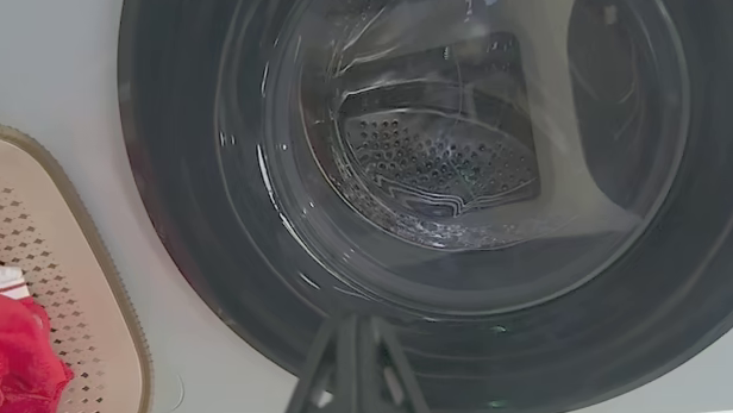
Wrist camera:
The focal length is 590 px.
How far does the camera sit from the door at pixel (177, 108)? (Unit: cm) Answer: I'd say 38.3 centimeters.
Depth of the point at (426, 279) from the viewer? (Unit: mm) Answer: Roughly 481 millimeters.
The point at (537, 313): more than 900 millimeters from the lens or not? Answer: No.
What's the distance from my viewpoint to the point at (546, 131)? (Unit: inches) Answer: About 16.8 inches.
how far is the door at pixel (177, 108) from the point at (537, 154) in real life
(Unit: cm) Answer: About 25.6 centimeters, straight-line.
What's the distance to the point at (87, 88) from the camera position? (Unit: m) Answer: The camera is 0.417 meters from the point at (87, 88).
